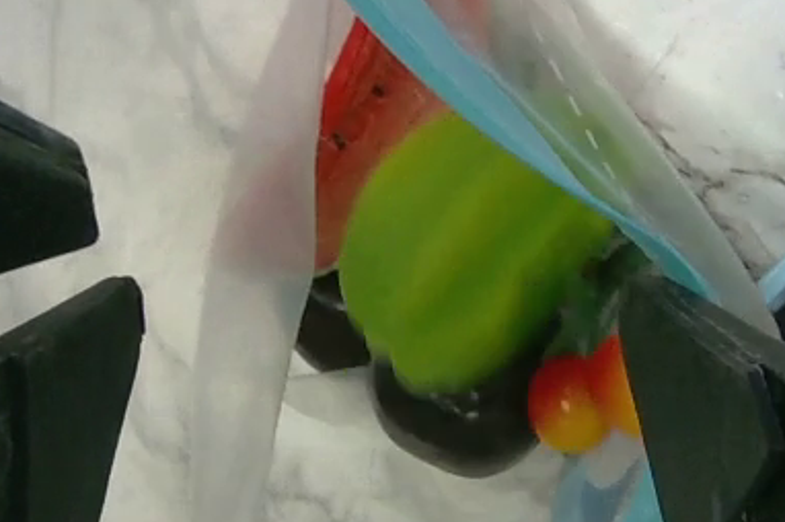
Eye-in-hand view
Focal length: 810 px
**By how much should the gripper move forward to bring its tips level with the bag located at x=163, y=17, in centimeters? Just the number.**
24.5

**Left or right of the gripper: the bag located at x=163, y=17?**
left

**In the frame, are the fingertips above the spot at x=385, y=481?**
yes

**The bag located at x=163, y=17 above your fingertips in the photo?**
yes

